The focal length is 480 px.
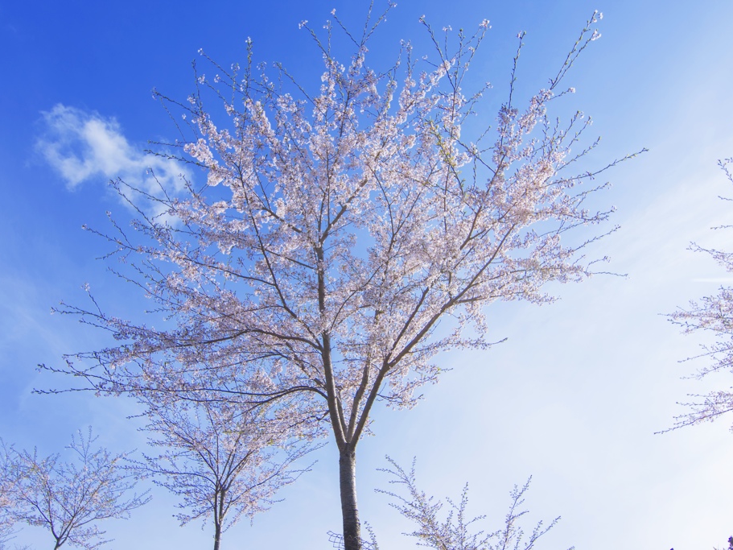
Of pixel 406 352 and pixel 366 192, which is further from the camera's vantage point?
pixel 366 192

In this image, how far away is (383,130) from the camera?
757 cm

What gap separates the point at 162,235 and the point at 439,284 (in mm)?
3974

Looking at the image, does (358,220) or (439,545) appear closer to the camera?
(439,545)

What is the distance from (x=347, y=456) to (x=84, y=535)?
1413 centimetres

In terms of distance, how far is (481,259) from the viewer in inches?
270

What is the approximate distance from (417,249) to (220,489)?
29.4ft

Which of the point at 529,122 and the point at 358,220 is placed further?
the point at 358,220

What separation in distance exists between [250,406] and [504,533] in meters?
4.16

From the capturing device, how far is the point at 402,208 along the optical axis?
7.57 meters

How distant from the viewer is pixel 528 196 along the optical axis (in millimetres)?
6409

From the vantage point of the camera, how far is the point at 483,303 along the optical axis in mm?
7100

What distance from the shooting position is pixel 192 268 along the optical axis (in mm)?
6859

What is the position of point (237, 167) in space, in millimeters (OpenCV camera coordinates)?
(-1807, -1500, 6707)

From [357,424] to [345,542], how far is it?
58.0 inches

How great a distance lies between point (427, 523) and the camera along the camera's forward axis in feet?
23.2

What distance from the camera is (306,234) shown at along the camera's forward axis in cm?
728

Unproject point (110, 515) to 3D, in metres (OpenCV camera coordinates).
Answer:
(-8.84, 8.31, 16.39)

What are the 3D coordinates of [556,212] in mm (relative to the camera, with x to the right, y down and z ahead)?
(2563, -848, 6594)

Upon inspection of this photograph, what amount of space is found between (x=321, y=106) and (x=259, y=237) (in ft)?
7.65

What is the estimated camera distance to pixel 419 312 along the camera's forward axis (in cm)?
731
